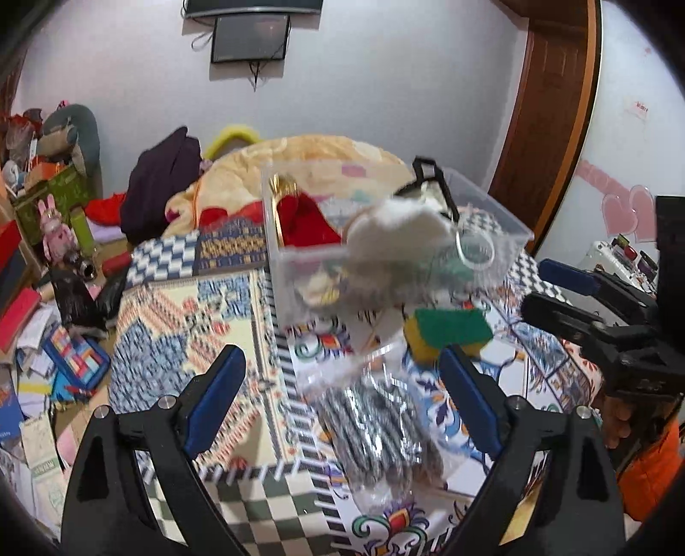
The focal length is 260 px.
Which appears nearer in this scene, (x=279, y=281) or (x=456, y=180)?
(x=279, y=281)

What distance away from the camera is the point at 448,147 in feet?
5.914

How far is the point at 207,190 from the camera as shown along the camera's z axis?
623 mm

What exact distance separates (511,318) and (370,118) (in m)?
1.643

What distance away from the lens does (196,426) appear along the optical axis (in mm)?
60

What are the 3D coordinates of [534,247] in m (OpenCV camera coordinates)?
(1.115, -0.167, 1.227)

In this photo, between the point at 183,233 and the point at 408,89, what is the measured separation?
5.445 feet

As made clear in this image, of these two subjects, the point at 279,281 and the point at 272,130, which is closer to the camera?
the point at 279,281

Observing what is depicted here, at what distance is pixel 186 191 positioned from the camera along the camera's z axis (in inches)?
24.61

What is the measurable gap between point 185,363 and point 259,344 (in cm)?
6.2

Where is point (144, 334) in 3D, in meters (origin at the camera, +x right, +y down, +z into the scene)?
(-0.169, 0.050, 0.174)

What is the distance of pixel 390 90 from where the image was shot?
137.6 cm

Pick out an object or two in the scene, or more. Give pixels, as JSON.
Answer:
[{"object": "white cloth", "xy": [398, 233]}, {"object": "clear bin", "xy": [492, 213]}]

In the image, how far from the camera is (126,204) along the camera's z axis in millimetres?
566

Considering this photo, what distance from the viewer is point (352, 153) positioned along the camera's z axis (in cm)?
80.8

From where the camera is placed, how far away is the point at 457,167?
1.969 meters

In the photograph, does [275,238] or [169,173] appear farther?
[169,173]

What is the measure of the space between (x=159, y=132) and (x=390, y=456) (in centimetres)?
170.1
